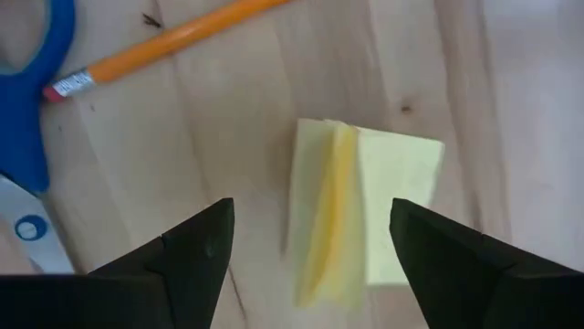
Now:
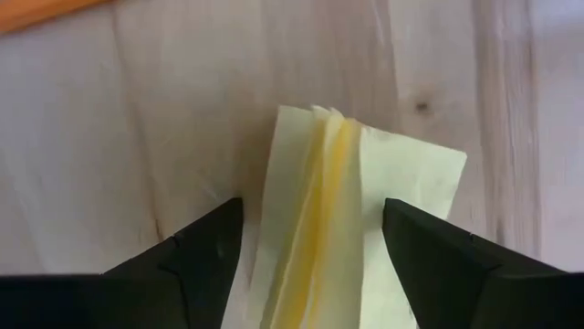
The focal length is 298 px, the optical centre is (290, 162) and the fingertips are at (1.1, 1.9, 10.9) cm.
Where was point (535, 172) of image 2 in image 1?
[499, 153]
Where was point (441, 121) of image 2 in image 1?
[421, 118]
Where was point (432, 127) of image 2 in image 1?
[415, 123]
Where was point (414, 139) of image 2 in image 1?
[401, 135]
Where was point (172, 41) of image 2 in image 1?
[217, 73]
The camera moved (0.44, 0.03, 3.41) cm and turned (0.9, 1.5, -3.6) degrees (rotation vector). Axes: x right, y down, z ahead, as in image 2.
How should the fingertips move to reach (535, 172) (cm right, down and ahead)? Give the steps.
Match in image 1: (499, 153)
Lens distortion: small
Corrected for the turn = (499, 153) rotated by (-0.9, -1.5, 3.6) degrees = (488, 170)
Parallax in x = 488 - 535 = -47 px
Pixels from centre = 488 - 290 = 198 px
Depth = (focal length * move right - pixels from centre * move ahead) / parallax = (298 * 0.44 - 198 * 3.41) / (-47) = (131.12 - 675.18) / (-47) = -544.06 / (-47) = 11.6 cm
Right of the camera: about 9.7 cm
Down from the camera: about 0.4 cm
From the fingertips = (right, down, depth) - fingertips = (9.7, 0.4, 11.6) - (1.1, 1.9, 10.9) = (8.6, -1.5, 0.7) cm
Between the fingers? no
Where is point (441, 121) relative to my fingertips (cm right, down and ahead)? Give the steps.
Match in image 1: (421, 118)
Lens distortion: small
Corrected for the turn = (421, 118) rotated by (-0.9, -1.5, 3.6) degrees = (414, 131)
Parallax in x = 414 - 441 = -27 px
Pixels from centre = 414 - 290 = 124 px
Depth = (focal length * move right - pixels from centre * move ahead) / parallax = (298 * 0.44 - 124 * 3.41) / (-27) = (131.12 - 422.84) / (-27) = -291.72 / (-27) = 10.8 cm
Right of the camera = (x - centre x) * depth / focal length = (441 - 290) * 10.8 / 298 = 5.5 cm
Down from the camera = (y - centre y) * depth / focal length = (121 - 162) * 10.8 / 298 = -1.5 cm
From the fingertips = (right, down, depth) - fingertips = (5.5, -1.5, 10.8) - (1.1, 1.9, 10.9) = (4.4, -3.4, -0.1) cm
Between the fingers? no
